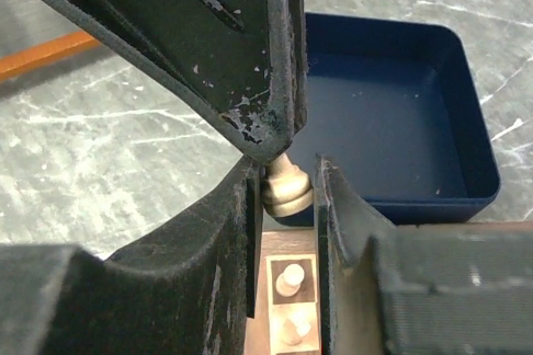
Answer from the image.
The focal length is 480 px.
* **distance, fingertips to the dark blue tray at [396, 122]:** 32.6 centimeters
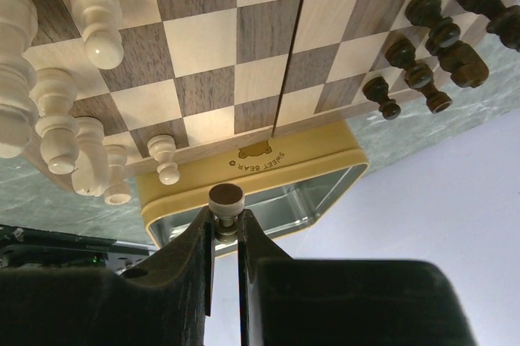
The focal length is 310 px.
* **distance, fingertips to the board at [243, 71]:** 7.0 centimeters
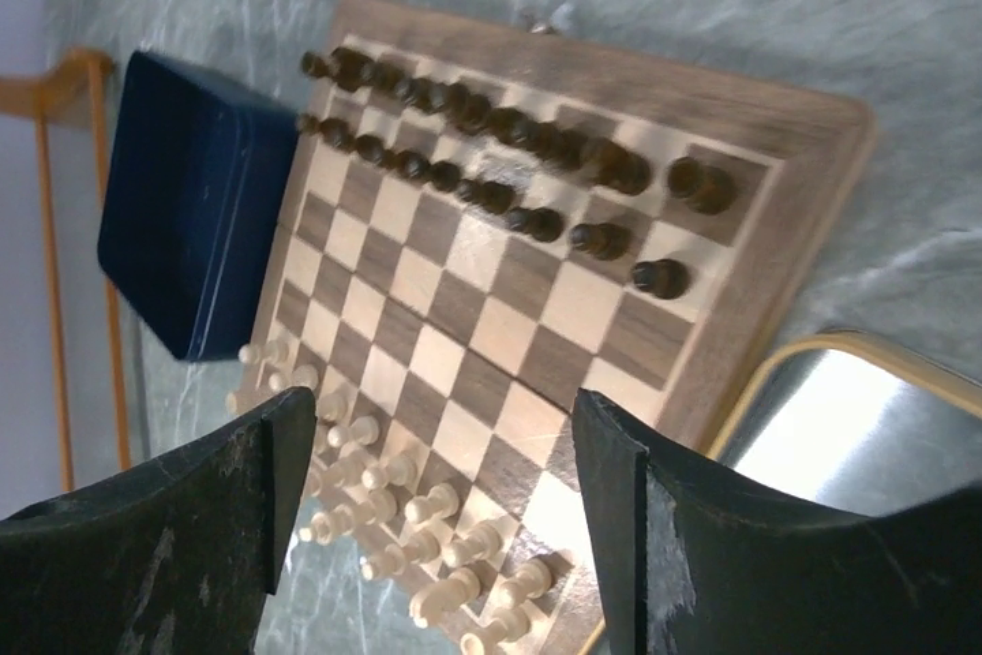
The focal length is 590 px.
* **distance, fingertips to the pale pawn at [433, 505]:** 16.6 centimeters
